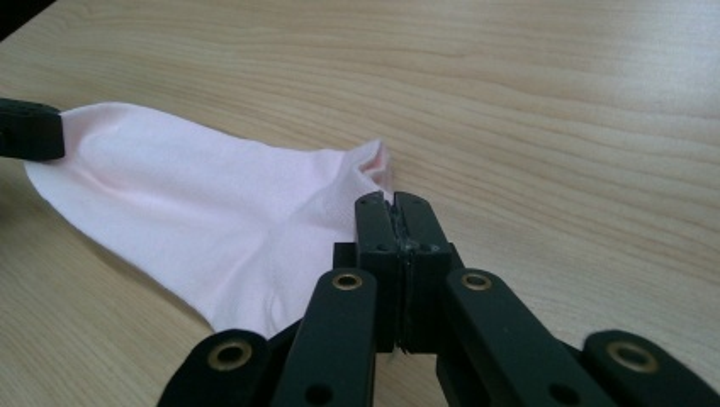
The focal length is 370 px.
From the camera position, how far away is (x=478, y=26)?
20.2 cm

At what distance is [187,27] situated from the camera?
29.0 cm

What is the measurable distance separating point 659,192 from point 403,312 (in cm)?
11.3

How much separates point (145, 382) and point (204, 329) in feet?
0.104

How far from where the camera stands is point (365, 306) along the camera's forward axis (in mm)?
64

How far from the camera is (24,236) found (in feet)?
0.666

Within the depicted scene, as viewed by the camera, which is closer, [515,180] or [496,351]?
[496,351]

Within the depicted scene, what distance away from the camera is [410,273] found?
0.078 m

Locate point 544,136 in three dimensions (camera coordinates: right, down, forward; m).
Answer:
(0.078, -0.029, 0.154)

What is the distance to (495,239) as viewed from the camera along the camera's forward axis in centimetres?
13.6

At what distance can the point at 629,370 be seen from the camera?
0.053 meters

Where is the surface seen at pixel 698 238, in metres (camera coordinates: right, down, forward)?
(0.110, 0.011, 0.119)

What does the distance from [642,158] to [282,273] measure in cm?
14.0

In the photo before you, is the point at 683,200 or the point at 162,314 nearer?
the point at 683,200

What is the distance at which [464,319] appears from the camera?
64mm

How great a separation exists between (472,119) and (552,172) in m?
0.043

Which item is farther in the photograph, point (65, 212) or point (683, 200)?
point (65, 212)

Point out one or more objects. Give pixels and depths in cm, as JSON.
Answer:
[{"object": "cloth", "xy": [211, 229], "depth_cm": 16.3}]
